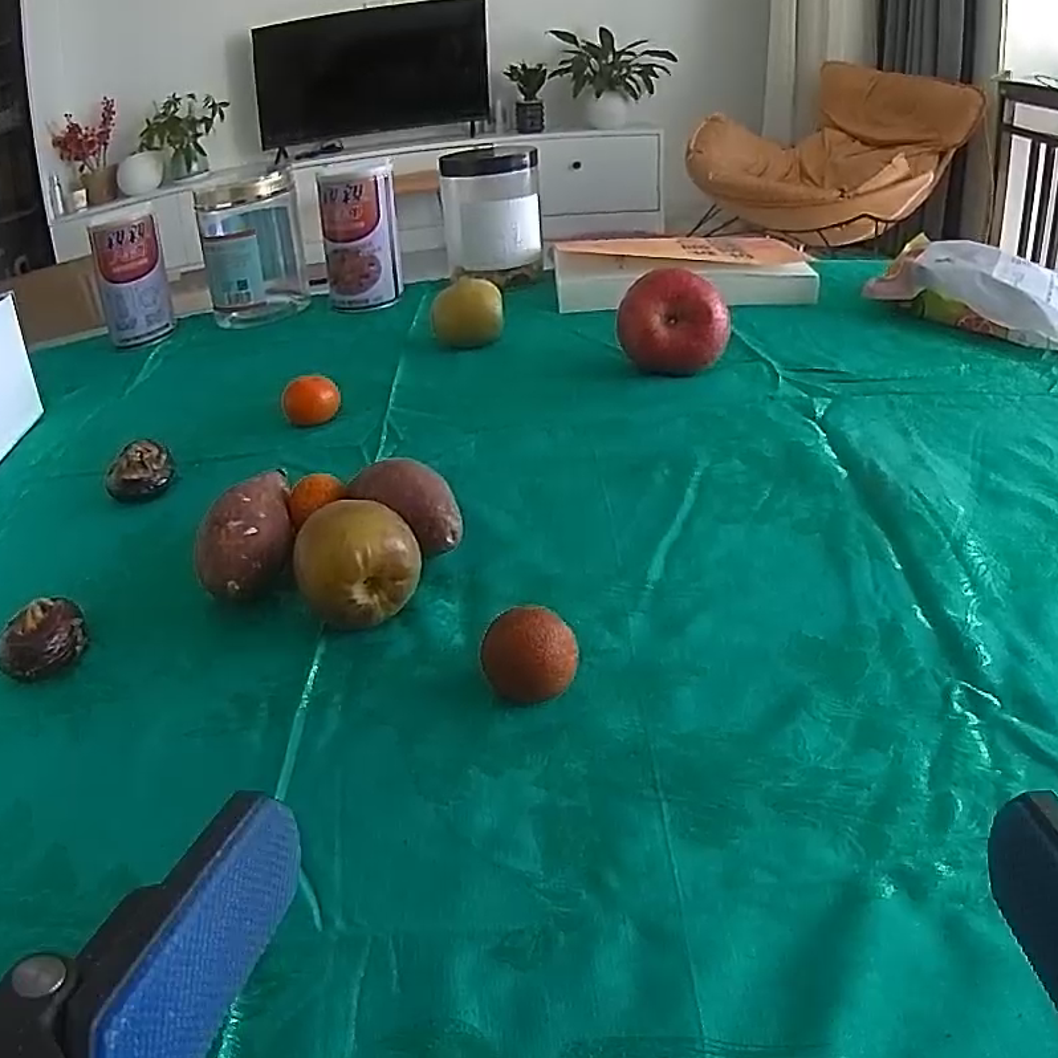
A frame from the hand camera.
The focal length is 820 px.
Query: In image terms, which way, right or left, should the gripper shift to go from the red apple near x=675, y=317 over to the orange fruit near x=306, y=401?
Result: left
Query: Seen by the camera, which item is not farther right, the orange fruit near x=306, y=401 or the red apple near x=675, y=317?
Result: the orange fruit
